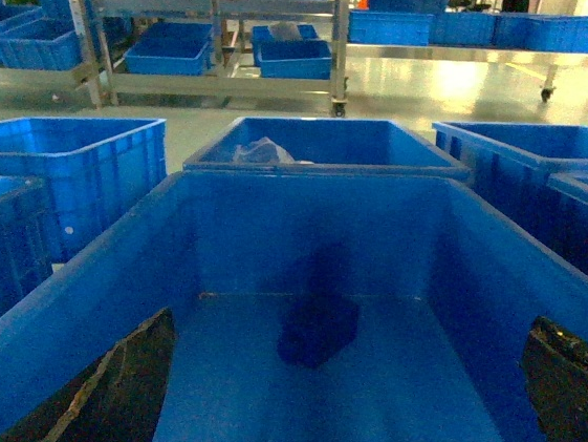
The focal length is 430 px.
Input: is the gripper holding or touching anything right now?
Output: No, the gripper doesn't appear to be holding or touching anything.
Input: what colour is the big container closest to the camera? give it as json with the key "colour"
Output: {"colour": "blue"}
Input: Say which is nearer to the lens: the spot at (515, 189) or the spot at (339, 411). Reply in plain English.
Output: The spot at (339, 411) sits closer.
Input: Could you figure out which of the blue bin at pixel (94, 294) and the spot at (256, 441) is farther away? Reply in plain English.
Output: The spot at (256, 441).
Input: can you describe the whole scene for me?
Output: The camera looks into a large open container with a small dark lump inside, and the dark gripper fingers show at the lower left and right edges. More containers sit around and behind it, one with some clear, crinkled plastic in it. Further back there are metal racks or shelves with more containers on them.
